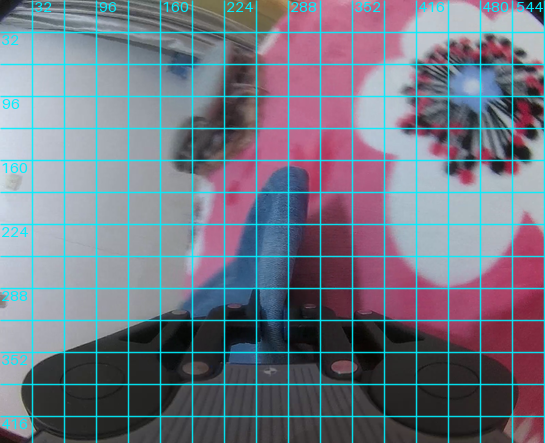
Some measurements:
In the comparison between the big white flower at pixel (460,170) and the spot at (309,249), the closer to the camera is the big white flower at pixel (460,170).
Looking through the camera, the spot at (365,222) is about 18.5cm away.
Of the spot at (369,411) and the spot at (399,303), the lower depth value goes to the spot at (369,411).
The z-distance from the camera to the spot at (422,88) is 15.3cm.
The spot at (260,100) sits 42.9cm from the camera.
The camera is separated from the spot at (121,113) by 113.9cm.
